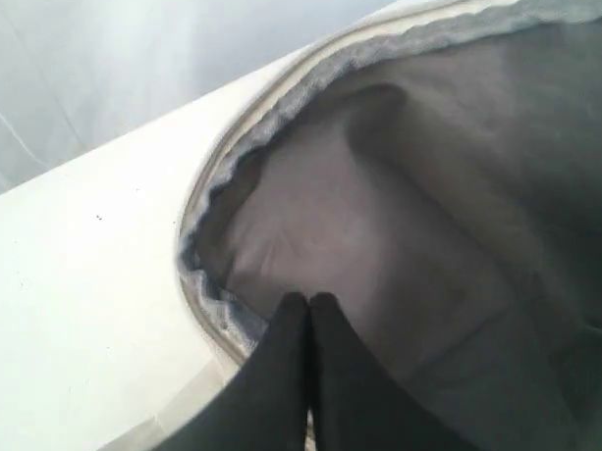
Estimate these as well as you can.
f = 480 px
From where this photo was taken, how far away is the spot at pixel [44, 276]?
37.6cm
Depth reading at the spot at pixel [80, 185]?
41.9cm
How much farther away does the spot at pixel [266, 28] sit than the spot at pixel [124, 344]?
18.9cm
